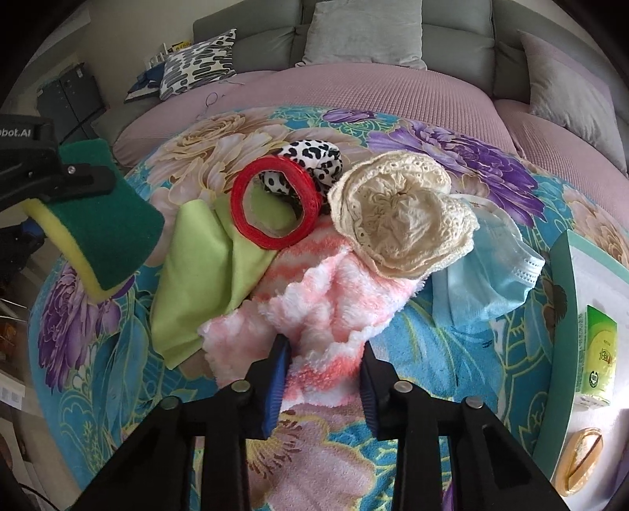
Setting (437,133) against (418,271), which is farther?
(437,133)

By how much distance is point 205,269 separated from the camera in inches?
5.10

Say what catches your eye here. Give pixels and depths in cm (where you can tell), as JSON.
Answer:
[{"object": "blue face mask", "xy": [491, 283], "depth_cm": 10.3}, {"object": "pink-and-white fluffy towel", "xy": [334, 299], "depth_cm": 11.3}, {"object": "cream lace hat", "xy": [401, 220]}, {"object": "green tissue pack", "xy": [598, 354]}, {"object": "red ring", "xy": [275, 241]}, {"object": "teal-rimmed white tray", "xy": [562, 275]}]

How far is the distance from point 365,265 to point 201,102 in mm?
786

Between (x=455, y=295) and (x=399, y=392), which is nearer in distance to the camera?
(x=399, y=392)

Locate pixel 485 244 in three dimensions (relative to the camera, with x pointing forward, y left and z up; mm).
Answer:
(112, -94, 19)

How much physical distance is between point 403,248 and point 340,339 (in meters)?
0.050

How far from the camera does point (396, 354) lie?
0.386 feet

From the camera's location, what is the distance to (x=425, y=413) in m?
0.062

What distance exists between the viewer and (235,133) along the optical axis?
275mm

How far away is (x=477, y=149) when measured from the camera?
0.205m

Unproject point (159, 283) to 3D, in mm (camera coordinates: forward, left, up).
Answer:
(137, 107, -4)

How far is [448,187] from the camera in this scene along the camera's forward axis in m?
0.122

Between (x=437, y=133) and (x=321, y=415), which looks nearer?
(x=321, y=415)

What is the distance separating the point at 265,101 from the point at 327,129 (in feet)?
0.754

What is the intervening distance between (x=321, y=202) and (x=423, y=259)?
0.226ft

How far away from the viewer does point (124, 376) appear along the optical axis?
4.99 inches

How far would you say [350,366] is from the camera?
9.5 cm
